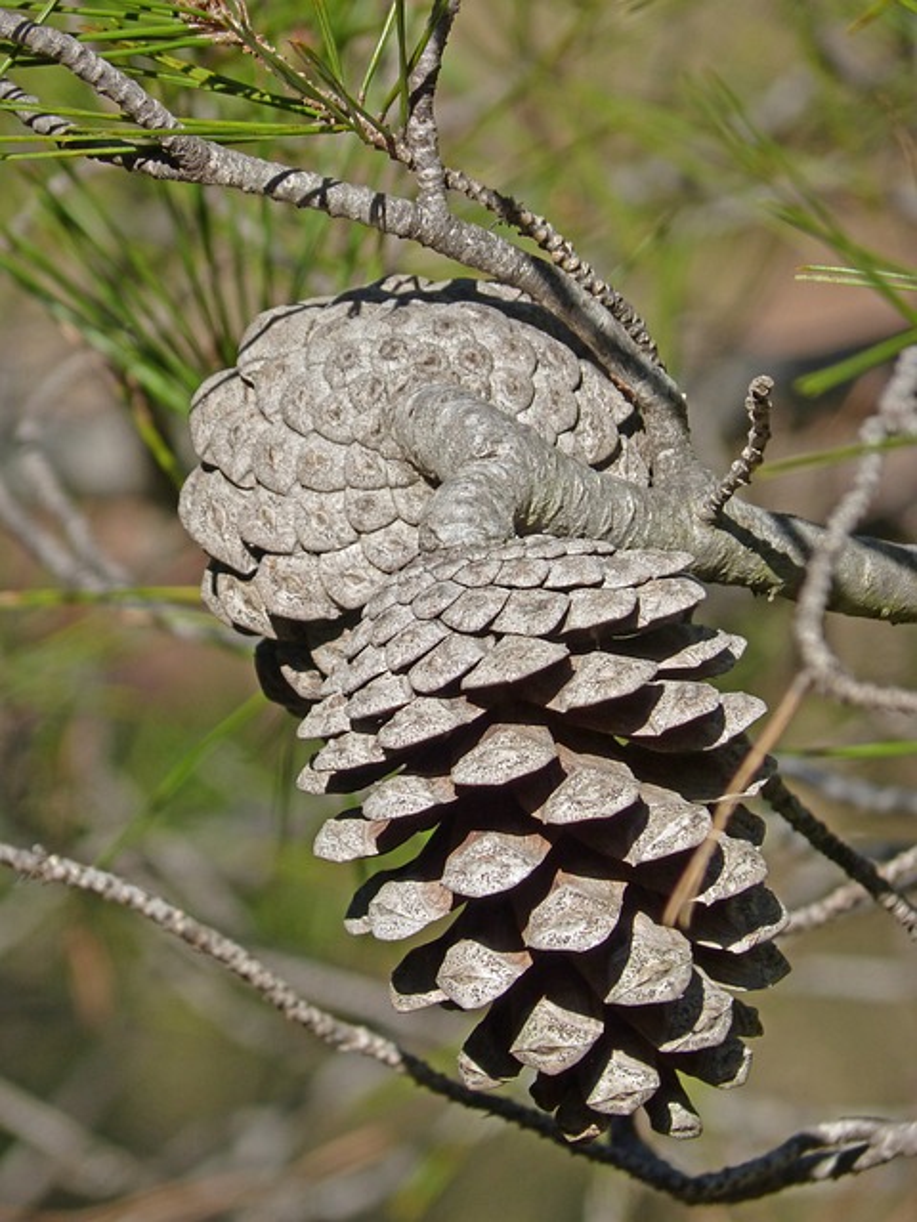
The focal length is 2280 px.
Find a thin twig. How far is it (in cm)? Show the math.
Location: (556, 252)
Edges: (447, 167), (660, 361)
Size in pixels = sqrt((660 - 447)**2 + (361 - 167)**2) = 288 px
Physical size ~ 3.8 cm
Depth = focal length * physical size / size in pixels = 2280 * 3.8 / 288 = 30.1 cm
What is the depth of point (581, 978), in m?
0.30
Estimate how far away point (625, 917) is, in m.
0.29
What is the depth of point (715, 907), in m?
0.30
